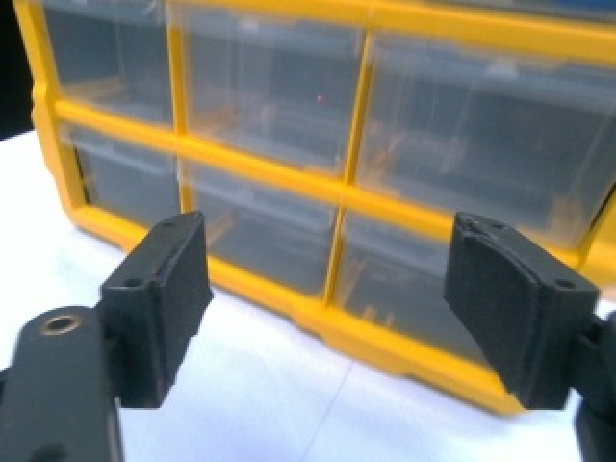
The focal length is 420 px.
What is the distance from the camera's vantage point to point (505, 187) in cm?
20.0

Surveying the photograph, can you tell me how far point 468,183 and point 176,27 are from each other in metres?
0.183

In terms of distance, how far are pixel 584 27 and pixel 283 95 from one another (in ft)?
0.450

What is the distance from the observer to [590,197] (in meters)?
0.186

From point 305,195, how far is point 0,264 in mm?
265

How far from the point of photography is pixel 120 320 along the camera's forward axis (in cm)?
7.3

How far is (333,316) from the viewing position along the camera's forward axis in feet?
0.929

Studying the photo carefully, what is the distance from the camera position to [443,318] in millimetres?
253

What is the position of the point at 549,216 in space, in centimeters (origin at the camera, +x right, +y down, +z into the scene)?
(11.2, -0.7, 19.7)

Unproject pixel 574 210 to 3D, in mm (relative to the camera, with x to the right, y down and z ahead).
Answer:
(120, -9, 192)

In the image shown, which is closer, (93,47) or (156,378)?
(156,378)

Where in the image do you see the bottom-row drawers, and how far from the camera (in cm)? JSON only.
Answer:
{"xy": [266, 231], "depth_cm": 28.5}

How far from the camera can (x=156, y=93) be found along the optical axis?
0.272 meters

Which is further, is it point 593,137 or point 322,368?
point 322,368

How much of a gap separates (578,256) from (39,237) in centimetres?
40.0

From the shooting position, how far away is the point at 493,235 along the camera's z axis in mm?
94

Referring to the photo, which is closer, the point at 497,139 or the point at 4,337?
the point at 497,139

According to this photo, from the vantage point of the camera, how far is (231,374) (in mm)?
268
